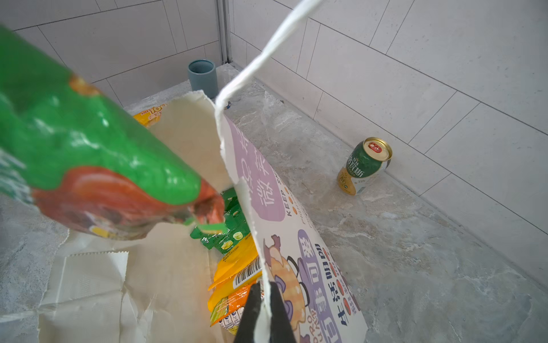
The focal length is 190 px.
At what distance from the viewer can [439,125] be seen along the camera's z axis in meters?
0.37

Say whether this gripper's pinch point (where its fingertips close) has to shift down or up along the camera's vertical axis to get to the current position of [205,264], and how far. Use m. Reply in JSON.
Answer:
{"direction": "down", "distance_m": 0.079}

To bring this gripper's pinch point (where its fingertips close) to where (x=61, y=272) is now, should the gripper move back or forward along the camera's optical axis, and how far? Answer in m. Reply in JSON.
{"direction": "forward", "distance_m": 0.114}

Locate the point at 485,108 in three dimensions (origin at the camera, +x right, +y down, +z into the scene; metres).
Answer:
(0.364, -0.118, 0.318)

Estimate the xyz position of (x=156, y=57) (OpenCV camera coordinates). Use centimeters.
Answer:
(-32.0, -35.4, 57.1)

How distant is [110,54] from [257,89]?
0.40m

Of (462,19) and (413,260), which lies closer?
(462,19)

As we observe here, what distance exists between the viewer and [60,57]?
0.44 m

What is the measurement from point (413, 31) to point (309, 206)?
34.1cm

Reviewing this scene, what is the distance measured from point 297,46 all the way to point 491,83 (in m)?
0.38

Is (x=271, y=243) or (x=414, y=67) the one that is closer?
(x=271, y=243)

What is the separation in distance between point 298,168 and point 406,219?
0.25 metres

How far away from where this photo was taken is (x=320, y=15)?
1.378 feet

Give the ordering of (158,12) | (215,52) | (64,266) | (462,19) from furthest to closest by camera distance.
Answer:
(215,52), (158,12), (462,19), (64,266)

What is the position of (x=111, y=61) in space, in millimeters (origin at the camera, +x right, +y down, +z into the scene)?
(-402, -304, 506)

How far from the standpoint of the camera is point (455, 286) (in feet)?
1.16

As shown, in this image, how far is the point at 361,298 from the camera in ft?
1.09

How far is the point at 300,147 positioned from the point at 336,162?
96 millimetres

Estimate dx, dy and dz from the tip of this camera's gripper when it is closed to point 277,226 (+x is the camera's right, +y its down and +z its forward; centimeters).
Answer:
(1.0, -2.3, 3.9)

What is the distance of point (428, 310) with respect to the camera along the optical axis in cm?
33.1

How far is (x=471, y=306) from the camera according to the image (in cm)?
33.9

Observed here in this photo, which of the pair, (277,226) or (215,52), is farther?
(215,52)

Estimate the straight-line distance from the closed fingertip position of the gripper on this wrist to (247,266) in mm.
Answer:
184

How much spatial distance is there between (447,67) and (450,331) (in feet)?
1.35

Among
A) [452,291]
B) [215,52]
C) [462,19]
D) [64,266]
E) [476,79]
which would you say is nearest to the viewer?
[64,266]

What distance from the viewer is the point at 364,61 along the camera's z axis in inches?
15.96

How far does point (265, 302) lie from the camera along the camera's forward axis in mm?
78
